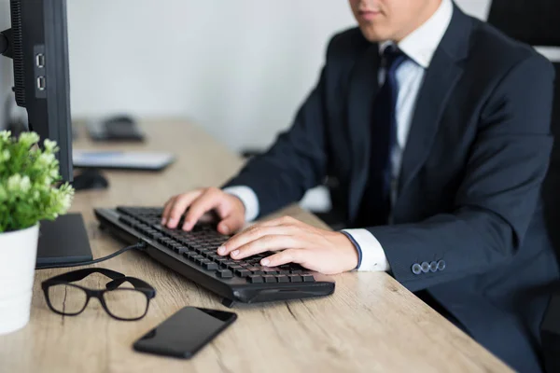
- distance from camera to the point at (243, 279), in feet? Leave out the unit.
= 4.4
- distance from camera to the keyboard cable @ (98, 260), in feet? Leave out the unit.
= 4.9
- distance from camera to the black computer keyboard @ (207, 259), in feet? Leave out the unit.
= 4.6
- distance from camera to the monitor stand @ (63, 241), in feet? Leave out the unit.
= 5.0
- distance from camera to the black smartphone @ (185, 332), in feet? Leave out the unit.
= 4.1
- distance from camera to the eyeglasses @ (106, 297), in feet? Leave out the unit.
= 4.5
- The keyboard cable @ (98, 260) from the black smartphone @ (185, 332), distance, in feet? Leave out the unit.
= 0.9
